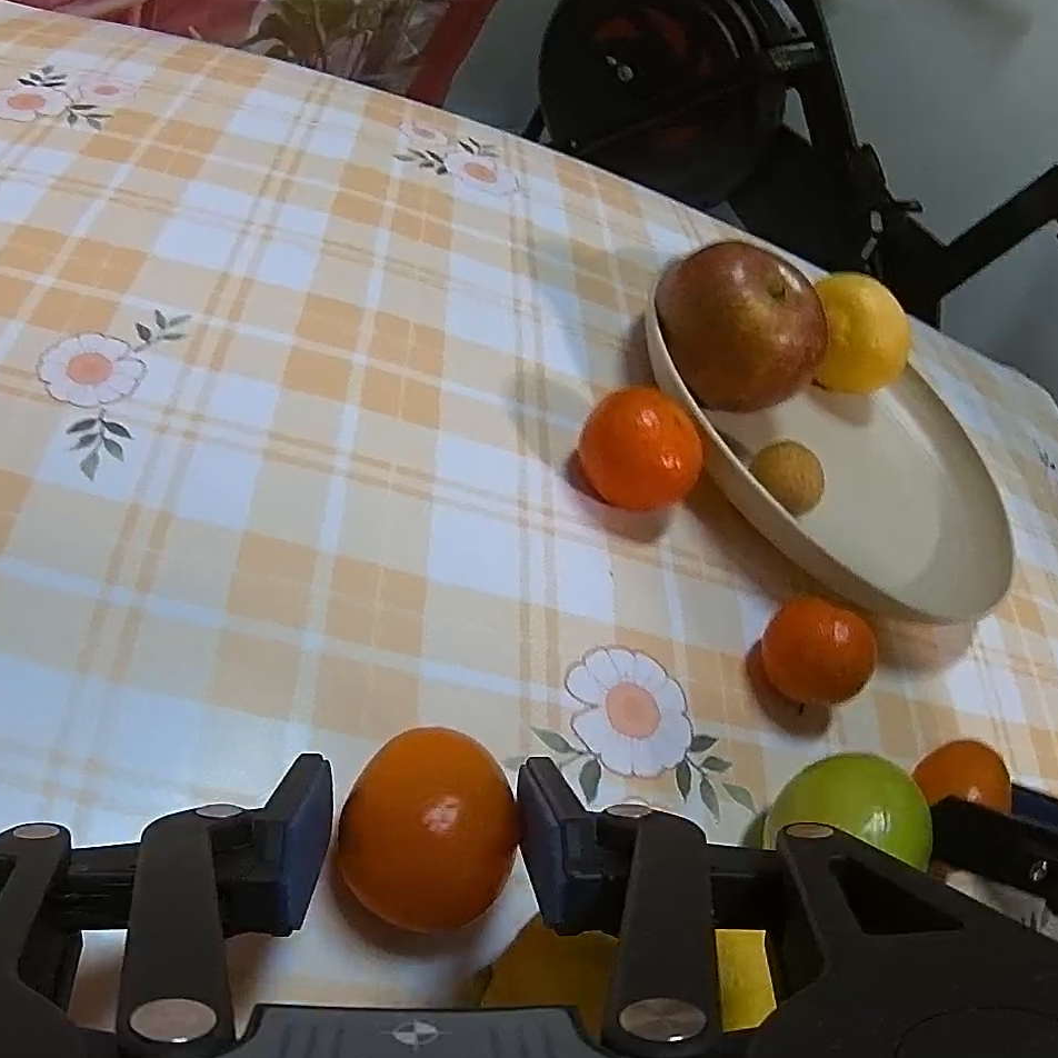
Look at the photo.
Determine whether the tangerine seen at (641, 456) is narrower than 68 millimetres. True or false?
true
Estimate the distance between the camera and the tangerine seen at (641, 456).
roughly 238 millimetres
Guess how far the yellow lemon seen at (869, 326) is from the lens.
roughly 309 millimetres
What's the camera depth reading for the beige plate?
roughly 311 millimetres
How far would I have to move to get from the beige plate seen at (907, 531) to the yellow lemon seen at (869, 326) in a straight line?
roughly 90 millimetres
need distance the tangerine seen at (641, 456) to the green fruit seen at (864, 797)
roughly 117 millimetres
